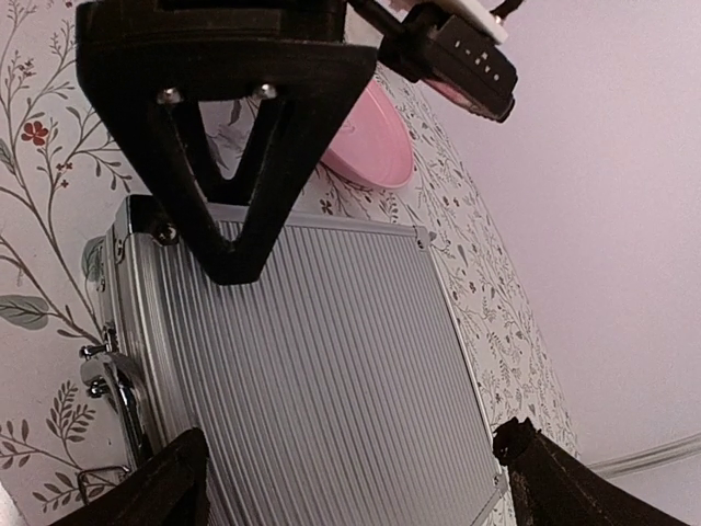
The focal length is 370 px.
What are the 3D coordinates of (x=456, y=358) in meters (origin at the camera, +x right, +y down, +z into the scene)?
(0.067, 0.063, 0.229)

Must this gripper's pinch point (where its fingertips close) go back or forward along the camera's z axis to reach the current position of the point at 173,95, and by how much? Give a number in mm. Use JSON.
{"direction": "back", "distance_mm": 27}

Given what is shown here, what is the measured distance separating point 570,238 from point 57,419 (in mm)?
684

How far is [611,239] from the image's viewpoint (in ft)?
1.732

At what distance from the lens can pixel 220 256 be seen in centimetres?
10.6

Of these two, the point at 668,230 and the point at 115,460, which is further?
the point at 668,230

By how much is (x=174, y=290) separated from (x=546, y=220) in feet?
2.044

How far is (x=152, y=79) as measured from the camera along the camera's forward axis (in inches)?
2.44

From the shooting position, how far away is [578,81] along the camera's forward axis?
1.613 feet

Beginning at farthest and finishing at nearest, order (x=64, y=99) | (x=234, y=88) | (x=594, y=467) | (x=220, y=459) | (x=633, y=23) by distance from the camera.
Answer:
(x=594, y=467), (x=633, y=23), (x=64, y=99), (x=220, y=459), (x=234, y=88)

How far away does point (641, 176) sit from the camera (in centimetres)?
47.4

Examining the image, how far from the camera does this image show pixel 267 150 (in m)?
0.091

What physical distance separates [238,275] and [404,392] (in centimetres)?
10.9

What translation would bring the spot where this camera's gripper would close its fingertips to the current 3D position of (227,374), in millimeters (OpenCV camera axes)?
(-43, -15, 21)

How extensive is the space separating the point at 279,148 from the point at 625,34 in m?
0.669

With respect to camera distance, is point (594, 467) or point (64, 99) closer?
point (64, 99)

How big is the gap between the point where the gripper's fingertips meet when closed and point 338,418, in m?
0.050

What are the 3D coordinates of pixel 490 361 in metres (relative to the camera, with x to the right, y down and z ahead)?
(0.166, 0.120, 0.418)

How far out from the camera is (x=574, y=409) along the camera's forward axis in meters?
0.622

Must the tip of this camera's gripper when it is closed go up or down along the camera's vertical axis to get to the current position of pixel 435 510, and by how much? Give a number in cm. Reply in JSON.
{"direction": "down", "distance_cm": 7.5}

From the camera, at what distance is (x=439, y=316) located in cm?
23.3

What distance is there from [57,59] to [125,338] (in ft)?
0.611

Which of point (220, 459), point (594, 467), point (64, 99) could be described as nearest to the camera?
point (220, 459)

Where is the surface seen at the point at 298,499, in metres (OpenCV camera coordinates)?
(-0.019, 0.084, 0.113)

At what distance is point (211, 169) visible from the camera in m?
0.148

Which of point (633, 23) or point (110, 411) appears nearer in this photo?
point (110, 411)

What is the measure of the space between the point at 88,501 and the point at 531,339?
2.068ft
